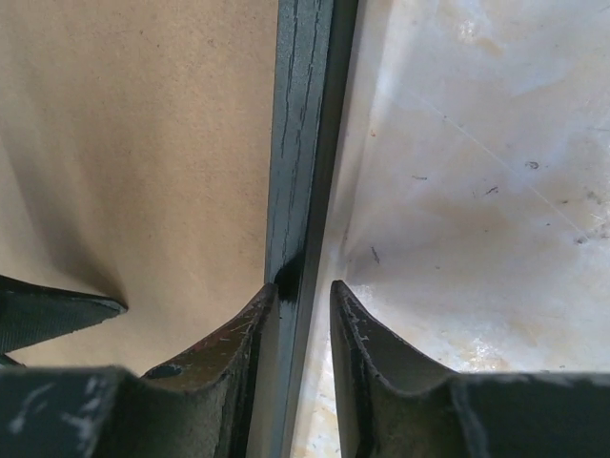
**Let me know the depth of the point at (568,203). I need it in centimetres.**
10.1 centimetres

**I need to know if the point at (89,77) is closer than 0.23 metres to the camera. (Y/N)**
Y

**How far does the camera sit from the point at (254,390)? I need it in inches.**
3.6 inches

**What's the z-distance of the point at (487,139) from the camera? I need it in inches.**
4.1 inches

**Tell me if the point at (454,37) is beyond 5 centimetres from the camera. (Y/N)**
Y

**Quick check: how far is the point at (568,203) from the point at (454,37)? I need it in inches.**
2.0 inches

